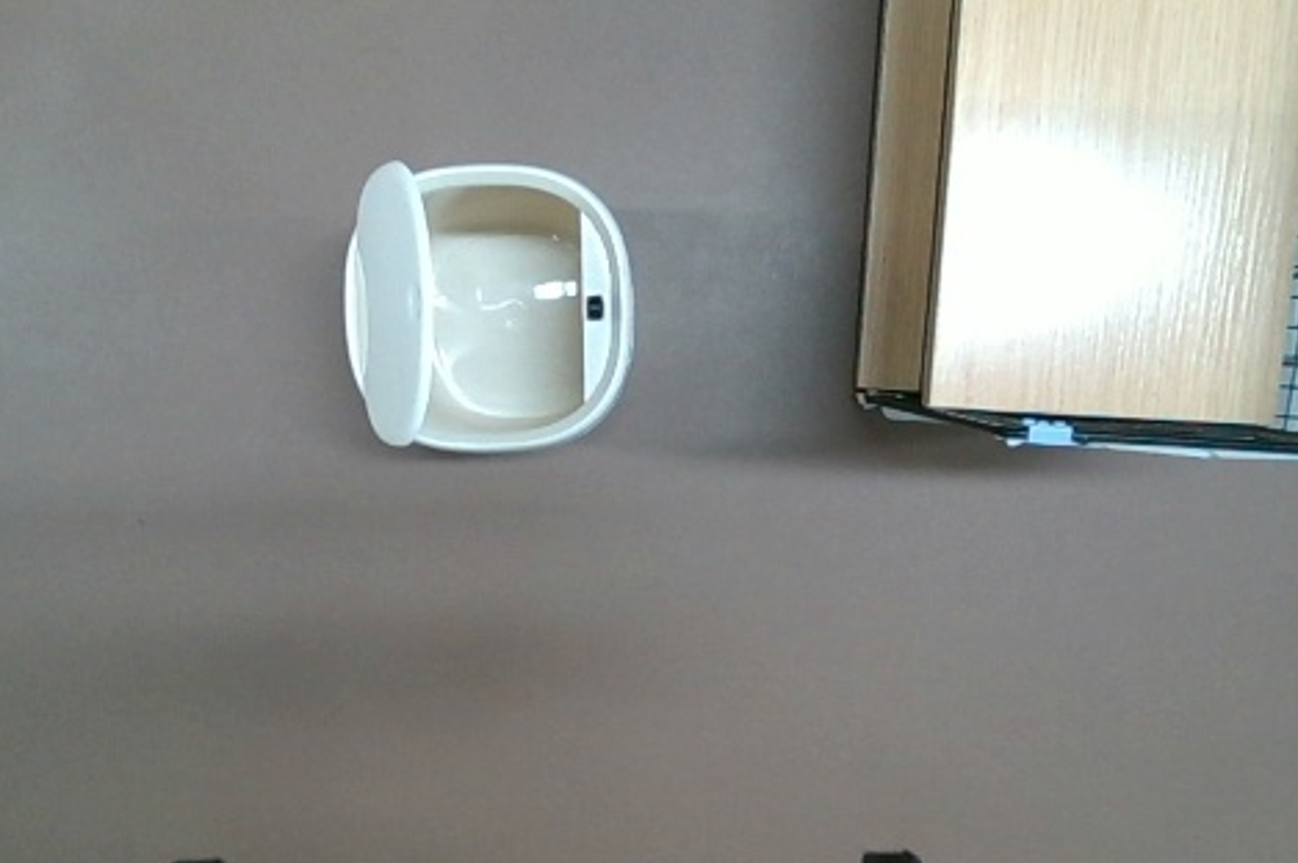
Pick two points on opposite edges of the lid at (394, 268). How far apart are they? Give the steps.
Actual size ~ 12.5 cm
Edge pixels: (394, 164), (394, 443)
Apparent size = 443 - 164 = 279 px
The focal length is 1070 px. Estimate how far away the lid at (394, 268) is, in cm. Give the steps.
Distance = focal length * actual size / apparent size = 1070 * 12.5 / 279 = 47.9 cm
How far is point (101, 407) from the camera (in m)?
0.630
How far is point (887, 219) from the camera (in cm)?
59.8
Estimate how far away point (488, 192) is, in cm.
49.8
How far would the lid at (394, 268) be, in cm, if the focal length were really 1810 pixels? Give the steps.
Distance = focal length * actual size / apparent size = 1810 * 12.5 / 279 = 81.1 cm
